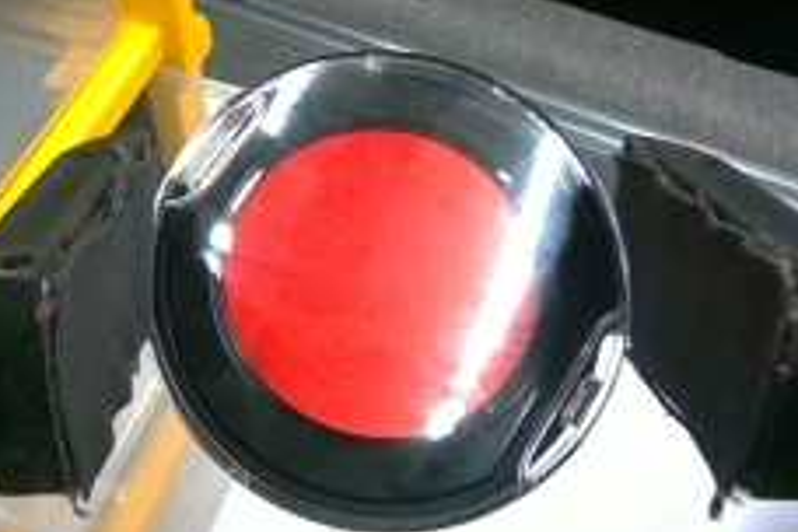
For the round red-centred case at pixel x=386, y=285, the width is 0.051 m.
